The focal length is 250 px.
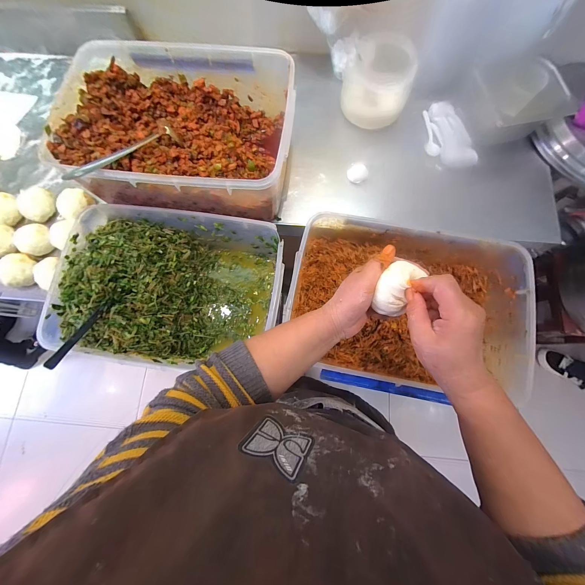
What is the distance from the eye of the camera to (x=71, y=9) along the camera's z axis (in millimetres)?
810

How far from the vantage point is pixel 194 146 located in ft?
1.73

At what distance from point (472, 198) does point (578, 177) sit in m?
0.29

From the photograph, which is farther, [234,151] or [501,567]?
[234,151]

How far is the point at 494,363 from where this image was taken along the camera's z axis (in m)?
0.49

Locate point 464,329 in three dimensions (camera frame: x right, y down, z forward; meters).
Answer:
(0.159, 0.035, 0.234)

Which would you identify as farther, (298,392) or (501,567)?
(298,392)

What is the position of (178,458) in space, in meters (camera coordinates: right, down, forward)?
(-0.074, 0.108, 0.165)

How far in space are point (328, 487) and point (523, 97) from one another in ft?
2.64

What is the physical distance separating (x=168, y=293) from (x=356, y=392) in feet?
3.55

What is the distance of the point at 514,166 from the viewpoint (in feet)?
1.87

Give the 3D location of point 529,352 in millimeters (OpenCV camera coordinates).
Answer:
(401, 101, 428)

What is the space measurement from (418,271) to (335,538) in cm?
25.4

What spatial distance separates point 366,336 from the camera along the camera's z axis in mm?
502

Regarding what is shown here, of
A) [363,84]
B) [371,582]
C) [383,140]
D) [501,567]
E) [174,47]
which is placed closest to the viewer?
[371,582]

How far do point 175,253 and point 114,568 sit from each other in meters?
0.52

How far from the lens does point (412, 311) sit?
27.6cm

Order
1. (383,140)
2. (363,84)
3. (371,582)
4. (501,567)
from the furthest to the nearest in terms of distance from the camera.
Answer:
(383,140), (363,84), (501,567), (371,582)

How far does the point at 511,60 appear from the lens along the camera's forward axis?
21.11 inches

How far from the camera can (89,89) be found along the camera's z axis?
1.670 ft

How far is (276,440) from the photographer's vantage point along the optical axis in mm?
202

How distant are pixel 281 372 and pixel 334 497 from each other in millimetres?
140
